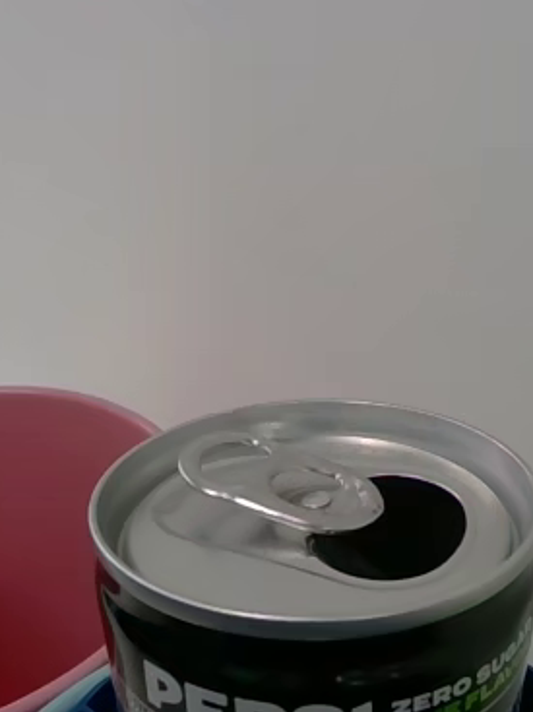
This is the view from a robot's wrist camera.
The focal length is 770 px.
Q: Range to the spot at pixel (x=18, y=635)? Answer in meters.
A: Approximately 0.344m
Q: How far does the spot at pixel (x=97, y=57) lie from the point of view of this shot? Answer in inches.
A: Approximately 16.0in
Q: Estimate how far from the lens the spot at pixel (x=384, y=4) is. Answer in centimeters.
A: Approximately 27.5cm
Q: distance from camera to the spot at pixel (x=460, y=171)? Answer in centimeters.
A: Approximately 27.3cm
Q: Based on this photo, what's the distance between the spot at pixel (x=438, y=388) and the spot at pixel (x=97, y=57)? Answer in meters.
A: Approximately 0.247m
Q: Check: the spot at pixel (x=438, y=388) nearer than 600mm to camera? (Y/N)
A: Y
